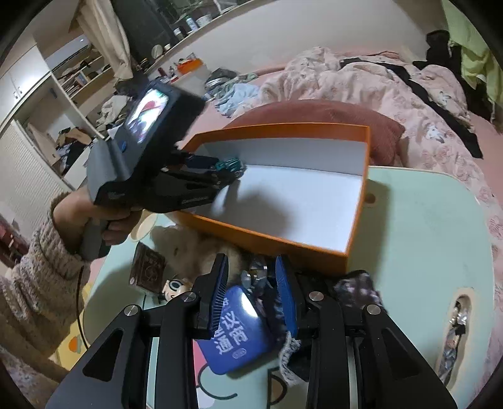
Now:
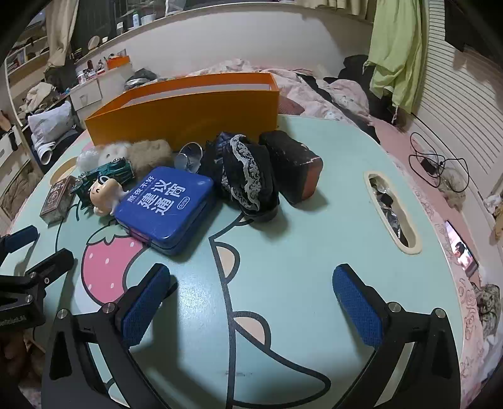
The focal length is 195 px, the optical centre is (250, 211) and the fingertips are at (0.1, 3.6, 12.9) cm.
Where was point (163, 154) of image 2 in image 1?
[234, 270]
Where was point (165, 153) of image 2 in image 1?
[235, 269]
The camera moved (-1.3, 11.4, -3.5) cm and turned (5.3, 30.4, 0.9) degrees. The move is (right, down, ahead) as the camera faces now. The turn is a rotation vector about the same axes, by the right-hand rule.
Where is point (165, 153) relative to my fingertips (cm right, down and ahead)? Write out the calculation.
Same point in image 1: (235, 269)
Lens distortion: large, but it has little effect on this depth
Corrected for the turn = (235, 269) rotated by (-5.3, -30.4, -0.9) degrees = (113, 306)
Shift in y = 306 - 153 = 153 px
Pixels from centre = 306 - 211 = 95 px
Depth = (focal length × move down - pixels from centre × move ahead) / shift = (195 × 11.4 - 95 × (-3.5)) / 153 = (2223 - (-332.5)) / 153 = 2555.5 / 153 = 16.7 cm
Right of the camera ≈ -8.0 cm
Down from the camera ≈ -5.5 cm
From the fingertips = (right, down, depth) - fingertips = (-8.0, -5.5, 16.7) - (0.1, 3.6, 12.9) = (-8.1, -9.1, 3.8) cm
Between the fingers? no
